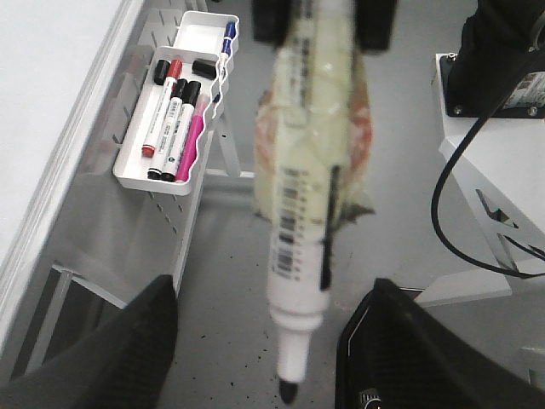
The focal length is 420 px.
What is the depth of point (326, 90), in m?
0.081
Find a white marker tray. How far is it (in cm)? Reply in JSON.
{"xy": [199, 37], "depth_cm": 62.8}
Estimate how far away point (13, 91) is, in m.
0.284
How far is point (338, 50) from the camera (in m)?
0.080
